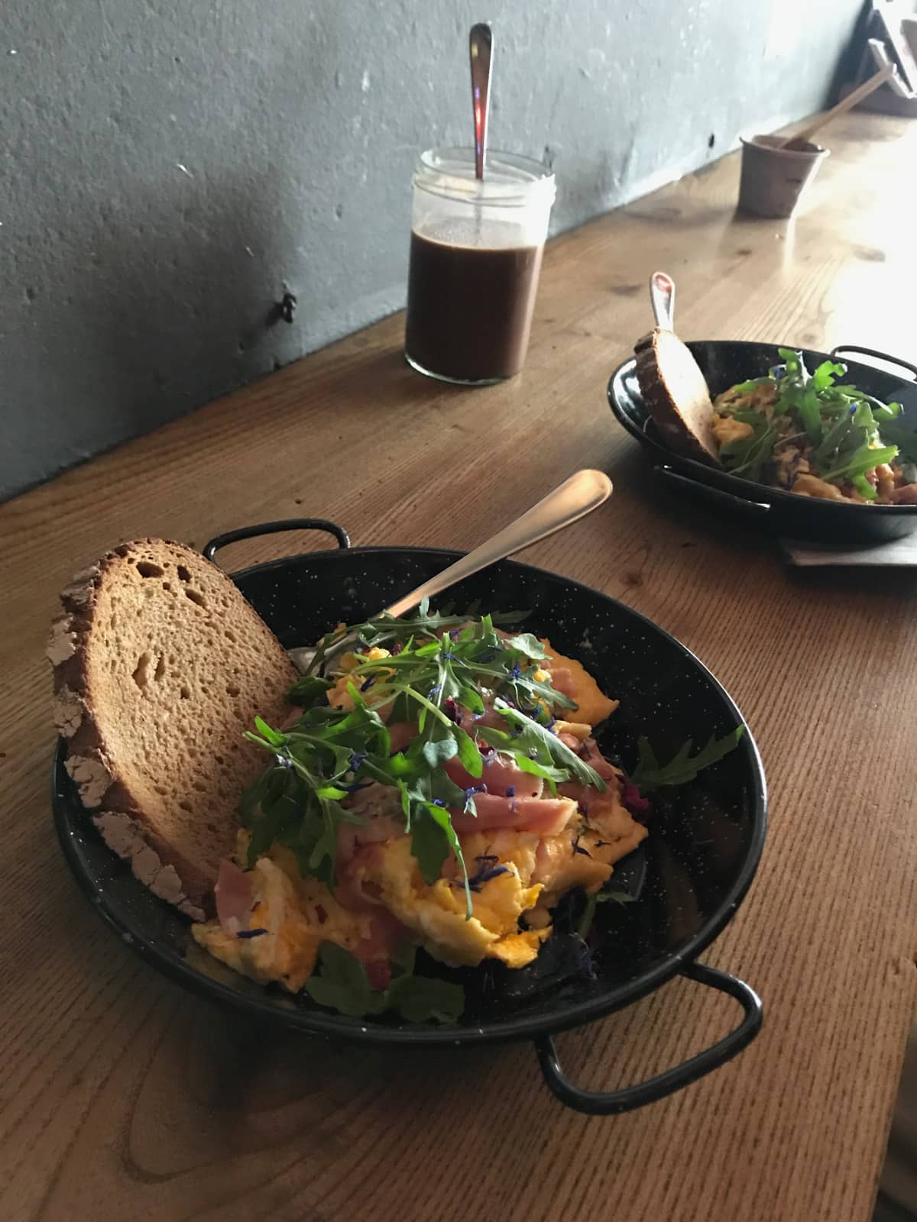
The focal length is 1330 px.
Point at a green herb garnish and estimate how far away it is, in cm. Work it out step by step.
Position in the image: (419, 767)
Edge pixels: (244, 824), (543, 657)
Apparent size = √((543 − 244)² + (824 − 657)²) = 342 px
Real size ≈ 9.7 cm
Distance from the camera = focal length × real size / apparent size = 1330 × 9.7 / 342 = 37.7 cm
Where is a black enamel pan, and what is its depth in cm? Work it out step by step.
Position in the image: (656, 877)
Edge pixels: (59, 749), (749, 877)
Apparent size = √((749 − 59)² + (877 − 749)²) = 702 px
Real size ≈ 20.0 cm
Distance from the camera = focal length × real size / apparent size = 1330 × 20.0 / 702 = 37.9 cm
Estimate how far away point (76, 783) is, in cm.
35.8
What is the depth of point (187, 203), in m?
0.584
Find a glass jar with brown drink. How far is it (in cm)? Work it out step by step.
Position in the image: (474, 263)
Edge pixels: (461, 380), (488, 156)
Apparent size = √((488 − 461)² + (380 − 156)²) = 226 px
Real size ≈ 11.4 cm
Distance from the camera = focal length × real size / apparent size = 1330 × 11.4 / 226 = 67.1 cm
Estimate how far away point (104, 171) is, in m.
0.530
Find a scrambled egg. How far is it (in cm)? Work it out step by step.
Position in the image: (439, 904)
Edge pixels: (223, 959), (623, 806)
Apparent size = √((623 − 223)² + (959 − 806)²) = 428 px
Real size ≈ 11.5 cm
Distance from the camera = focal length × real size / apparent size = 1330 × 11.5 / 428 = 35.7 cm
